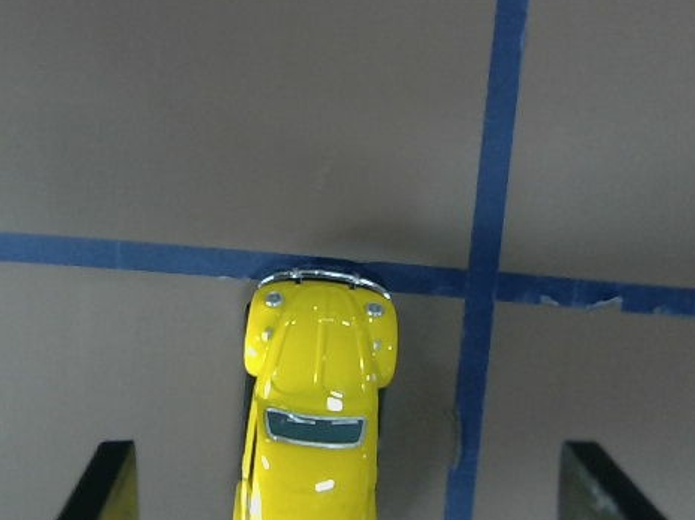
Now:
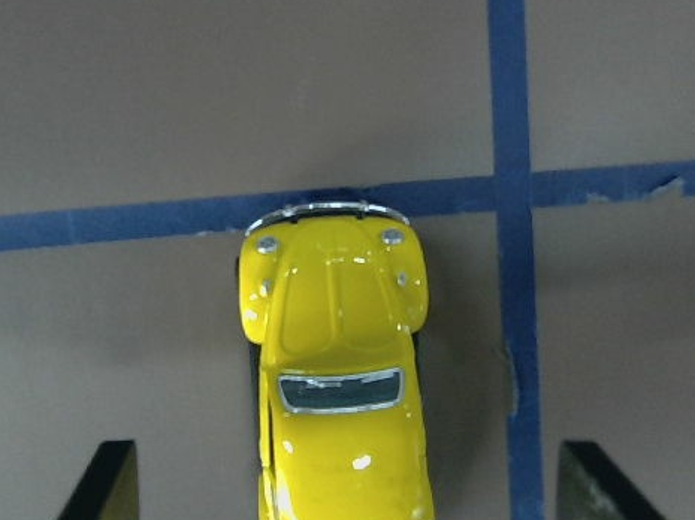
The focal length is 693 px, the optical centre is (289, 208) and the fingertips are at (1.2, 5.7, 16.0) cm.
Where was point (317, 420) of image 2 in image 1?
[291, 448]
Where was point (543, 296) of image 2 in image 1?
[493, 374]
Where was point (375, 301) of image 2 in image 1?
[353, 358]
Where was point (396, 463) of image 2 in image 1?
[349, 493]
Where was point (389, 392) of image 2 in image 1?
[352, 435]
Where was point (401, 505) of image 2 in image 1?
out of view
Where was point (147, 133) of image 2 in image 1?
[191, 190]
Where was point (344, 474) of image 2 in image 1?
[306, 495]
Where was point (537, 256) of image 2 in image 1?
[493, 340]
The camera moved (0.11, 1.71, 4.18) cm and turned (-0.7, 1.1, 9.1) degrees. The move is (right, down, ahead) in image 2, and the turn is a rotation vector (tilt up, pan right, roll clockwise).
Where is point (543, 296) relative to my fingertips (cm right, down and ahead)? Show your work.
Same point in image 1: (493, 374)
Lens distortion: small
Corrected for the turn = (493, 374) rotated by (0.7, -1.1, -9.1) degrees = (501, 331)
Shift in x = 501 - 543 = -42 px
Pixels from centre = 501 - 289 = 212 px
Depth = (focal length × move right - pixels from centre × move ahead) / shift = (693 × 0.11 - 212 × 4.18) / (-42) = (76.23 - 886.16) / (-42) = -809.93 / (-42) = 19.3 cm
Right of the camera = (x - centre x) × depth / focal length = (543 - 289) × 19.3 / 693 = 7.1 cm
Down from the camera = (y - centre y) × depth / focal length = (296 - 208) × 19.3 / 693 = 2.5 cm
Offset = (right, down, depth) - fingertips = (7.1, 2.5, 19.3) - (1.2, 5.7, 16.0) = (5.9, -3.2, 3.3) cm
If I closed now, would that point be between the fingertips? no
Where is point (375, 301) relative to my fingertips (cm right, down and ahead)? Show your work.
Same point in image 1: (353, 358)
Lens distortion: small
Corrected for the turn = (353, 358) rotated by (0.7, -1.1, -9.1) degrees = (362, 338)
Shift in y = 338 - 301 = 37 px
Pixels from centre = 338 - 208 = 130 px
Depth = (focal length × move down - pixels from centre × move ahead) / shift = (693 × 1.71 - 130 × 4.18) / 37 = (1185.03 - 543.4) / 37 = 641.63 / 37 = 17.3 cm
Right of the camera = (x - centre x) × depth / focal length = (375 - 289) × 17.3 / 693 = 2.1 cm
Down from the camera = (y - centre y) × depth / focal length = (301 - 208) × 17.3 / 693 = 2.3 cm
Offset = (right, down, depth) - fingertips = (2.1, 2.3, 17.3) - (1.2, 5.7, 16.0) = (0.9, -3.4, 1.3) cm
If I closed now, would that point be between the fingertips? no
